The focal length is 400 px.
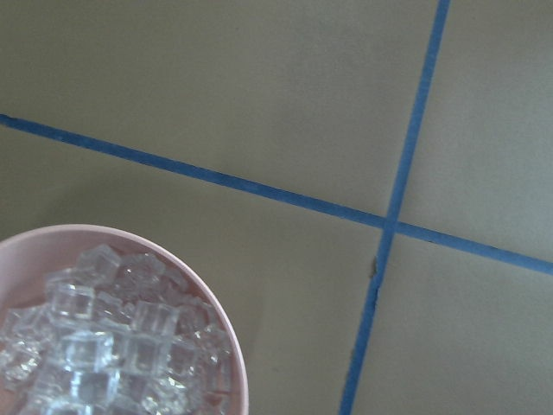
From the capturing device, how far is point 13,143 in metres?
0.340

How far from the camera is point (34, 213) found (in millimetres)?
335

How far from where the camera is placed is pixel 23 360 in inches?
10.54

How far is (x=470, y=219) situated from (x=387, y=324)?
0.114m

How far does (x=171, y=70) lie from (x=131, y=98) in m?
0.042

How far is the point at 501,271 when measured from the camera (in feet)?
1.103

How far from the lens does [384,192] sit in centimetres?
34.0

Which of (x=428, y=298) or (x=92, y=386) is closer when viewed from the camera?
(x=92, y=386)

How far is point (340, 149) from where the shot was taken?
34.3 centimetres

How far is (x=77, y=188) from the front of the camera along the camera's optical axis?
33.8cm

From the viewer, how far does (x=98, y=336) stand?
0.876ft

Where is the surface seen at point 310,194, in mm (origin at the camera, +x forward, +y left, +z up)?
(339, -28, 10)

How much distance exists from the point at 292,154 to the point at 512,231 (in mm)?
198

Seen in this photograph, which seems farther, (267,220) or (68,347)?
(267,220)

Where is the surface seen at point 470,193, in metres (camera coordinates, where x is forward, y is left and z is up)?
(0.342, -0.165, 0.011)

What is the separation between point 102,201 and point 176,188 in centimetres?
6.3

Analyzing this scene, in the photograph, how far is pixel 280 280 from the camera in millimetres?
333

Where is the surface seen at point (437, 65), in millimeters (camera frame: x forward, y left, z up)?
(350, -140, 124)

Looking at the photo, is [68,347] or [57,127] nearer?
[68,347]

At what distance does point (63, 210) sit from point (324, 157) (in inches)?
8.85

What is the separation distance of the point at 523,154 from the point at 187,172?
28.9cm
